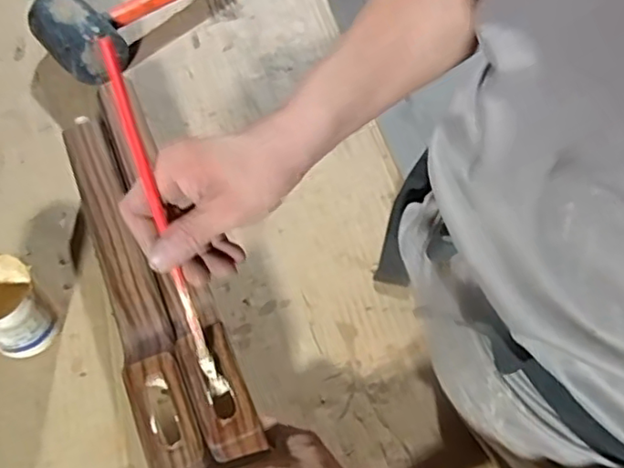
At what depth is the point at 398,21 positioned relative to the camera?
1.370ft

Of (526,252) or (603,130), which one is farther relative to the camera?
(526,252)

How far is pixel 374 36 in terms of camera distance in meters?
0.42

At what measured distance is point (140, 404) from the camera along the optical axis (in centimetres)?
43.6

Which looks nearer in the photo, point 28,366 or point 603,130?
point 603,130

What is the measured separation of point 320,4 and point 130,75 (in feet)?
0.82

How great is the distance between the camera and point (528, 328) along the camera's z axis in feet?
1.05

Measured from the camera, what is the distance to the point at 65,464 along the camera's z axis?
499mm

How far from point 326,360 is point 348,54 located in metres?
0.26

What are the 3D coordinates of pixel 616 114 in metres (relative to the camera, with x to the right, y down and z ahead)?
(0.128, -0.050, 0.265)

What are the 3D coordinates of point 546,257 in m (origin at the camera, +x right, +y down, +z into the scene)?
(0.120, 0.012, 0.323)

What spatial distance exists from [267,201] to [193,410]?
155 mm

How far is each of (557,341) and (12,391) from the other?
0.45m

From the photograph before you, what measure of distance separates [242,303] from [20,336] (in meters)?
0.19

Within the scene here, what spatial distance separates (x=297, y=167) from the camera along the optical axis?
410 millimetres

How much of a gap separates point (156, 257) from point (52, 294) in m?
0.25

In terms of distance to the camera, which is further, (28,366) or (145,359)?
(28,366)

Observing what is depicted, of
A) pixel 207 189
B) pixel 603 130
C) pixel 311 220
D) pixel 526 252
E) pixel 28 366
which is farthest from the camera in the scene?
pixel 311 220

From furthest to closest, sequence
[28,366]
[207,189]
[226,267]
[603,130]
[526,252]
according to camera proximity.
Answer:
[28,366]
[226,267]
[207,189]
[526,252]
[603,130]

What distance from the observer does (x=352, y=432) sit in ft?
1.69

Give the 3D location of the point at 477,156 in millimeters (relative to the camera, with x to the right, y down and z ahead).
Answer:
(95, -45, 360)

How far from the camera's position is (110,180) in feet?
1.86

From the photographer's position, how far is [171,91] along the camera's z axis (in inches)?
28.29
